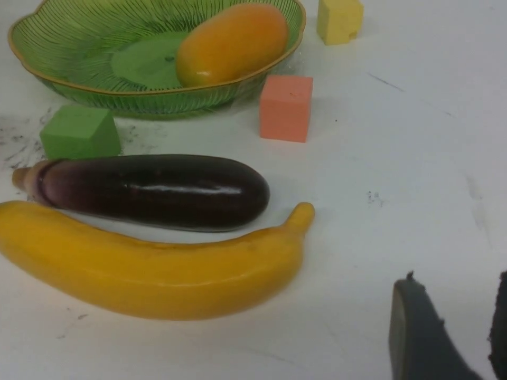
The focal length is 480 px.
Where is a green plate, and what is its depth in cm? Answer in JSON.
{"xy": [95, 46], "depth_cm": 45.5}
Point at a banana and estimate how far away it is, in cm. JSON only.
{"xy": [151, 280], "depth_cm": 23.0}
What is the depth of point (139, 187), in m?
0.273
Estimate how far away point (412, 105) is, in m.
0.396
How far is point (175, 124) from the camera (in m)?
0.371
